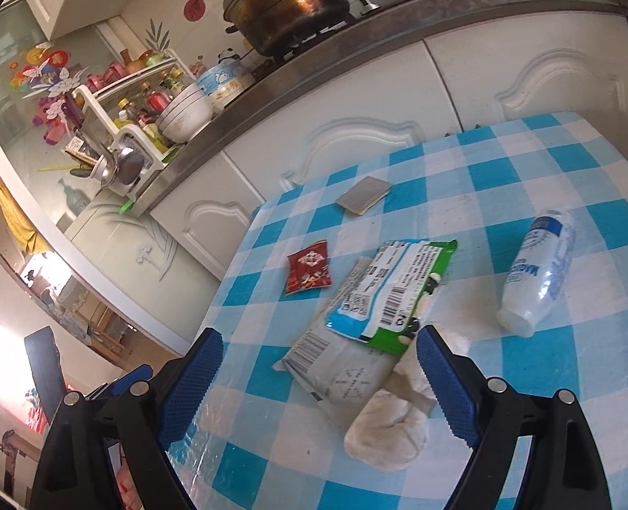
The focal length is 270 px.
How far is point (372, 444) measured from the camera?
0.123 metres

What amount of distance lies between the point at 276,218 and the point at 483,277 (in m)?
0.355

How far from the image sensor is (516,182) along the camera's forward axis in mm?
222

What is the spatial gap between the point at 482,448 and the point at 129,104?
2.903 feet

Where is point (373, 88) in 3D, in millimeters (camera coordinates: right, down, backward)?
(85, -244, -339)

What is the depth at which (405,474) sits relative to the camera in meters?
0.123

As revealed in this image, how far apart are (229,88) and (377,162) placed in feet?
1.465

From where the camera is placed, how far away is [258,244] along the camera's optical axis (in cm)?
44.0

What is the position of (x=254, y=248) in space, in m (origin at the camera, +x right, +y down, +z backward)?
(-0.097, -0.011, -0.440)

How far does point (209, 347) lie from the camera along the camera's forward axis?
0.100m

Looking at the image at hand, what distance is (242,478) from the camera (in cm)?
17.2

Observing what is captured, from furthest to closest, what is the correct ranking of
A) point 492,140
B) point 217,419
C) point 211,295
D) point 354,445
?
point 211,295
point 492,140
point 217,419
point 354,445

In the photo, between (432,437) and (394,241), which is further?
(394,241)

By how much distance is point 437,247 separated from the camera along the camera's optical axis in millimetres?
222

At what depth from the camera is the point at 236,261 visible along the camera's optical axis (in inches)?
17.44

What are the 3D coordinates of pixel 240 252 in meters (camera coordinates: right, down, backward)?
(-0.126, -0.005, -0.460)

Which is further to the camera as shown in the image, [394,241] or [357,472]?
[394,241]

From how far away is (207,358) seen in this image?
0.096 m

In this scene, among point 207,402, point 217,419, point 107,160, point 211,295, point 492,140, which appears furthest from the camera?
point 211,295

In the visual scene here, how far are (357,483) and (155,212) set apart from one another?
815mm

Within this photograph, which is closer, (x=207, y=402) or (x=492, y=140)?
(x=207, y=402)

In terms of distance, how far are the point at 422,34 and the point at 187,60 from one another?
3.212 ft

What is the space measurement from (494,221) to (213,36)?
3.490 feet
